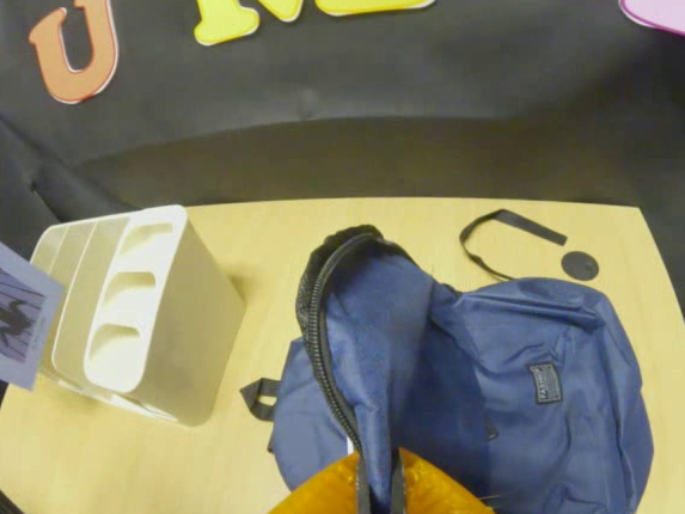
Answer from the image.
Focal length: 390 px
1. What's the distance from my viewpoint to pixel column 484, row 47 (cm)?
Looking through the camera, pixel column 484, row 47 is about 37.3 centimetres away.
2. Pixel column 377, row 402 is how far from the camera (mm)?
From the viewpoint of this photo, pixel column 377, row 402 is 127 millimetres away.
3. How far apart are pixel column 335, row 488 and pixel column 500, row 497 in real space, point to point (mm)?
Pixel column 500, row 497 lies at a distance from pixel column 335, row 488 of about 259 millimetres.
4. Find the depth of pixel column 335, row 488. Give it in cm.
The distance between the lens and pixel column 335, row 488 is 10.4 centimetres.
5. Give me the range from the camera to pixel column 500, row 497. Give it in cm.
Measured from the camera, pixel column 500, row 497 is 25.6 centimetres away.
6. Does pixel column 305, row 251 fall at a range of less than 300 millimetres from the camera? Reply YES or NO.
NO.
